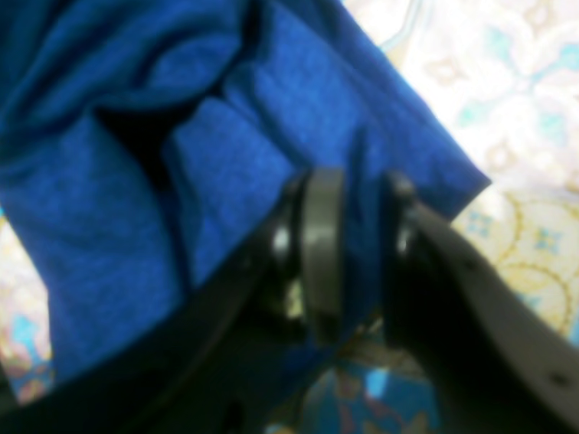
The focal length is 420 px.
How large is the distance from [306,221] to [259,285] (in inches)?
0.85

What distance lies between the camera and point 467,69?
169 millimetres

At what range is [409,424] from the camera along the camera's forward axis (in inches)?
6.83

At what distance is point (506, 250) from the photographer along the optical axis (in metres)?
0.162

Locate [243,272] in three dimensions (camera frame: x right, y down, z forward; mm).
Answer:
(-9, 11, 84)

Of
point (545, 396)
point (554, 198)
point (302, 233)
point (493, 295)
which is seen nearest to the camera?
point (545, 396)

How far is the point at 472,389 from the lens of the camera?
6.5 centimetres

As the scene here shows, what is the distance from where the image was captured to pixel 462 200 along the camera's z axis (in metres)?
0.160

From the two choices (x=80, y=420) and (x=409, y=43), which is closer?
(x=80, y=420)

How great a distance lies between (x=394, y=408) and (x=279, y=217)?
124 millimetres

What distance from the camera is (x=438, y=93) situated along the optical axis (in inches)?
6.80

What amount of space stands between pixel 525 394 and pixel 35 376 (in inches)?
9.64

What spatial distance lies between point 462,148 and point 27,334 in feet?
0.756

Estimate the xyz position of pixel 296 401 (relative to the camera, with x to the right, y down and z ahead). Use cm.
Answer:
(0.4, 8.3, 18.9)

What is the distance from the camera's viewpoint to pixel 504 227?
0.534 ft

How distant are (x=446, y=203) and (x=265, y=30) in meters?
0.095

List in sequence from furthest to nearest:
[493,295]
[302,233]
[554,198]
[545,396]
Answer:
[554,198] > [302,233] > [493,295] > [545,396]

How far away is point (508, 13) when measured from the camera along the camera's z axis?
165 millimetres

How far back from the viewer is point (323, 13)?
0.606ft

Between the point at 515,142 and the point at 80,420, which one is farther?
the point at 515,142

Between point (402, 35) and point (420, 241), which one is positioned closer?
point (420, 241)

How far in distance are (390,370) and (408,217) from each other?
0.109 meters

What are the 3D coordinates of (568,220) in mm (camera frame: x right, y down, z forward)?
(113, 1, 155)
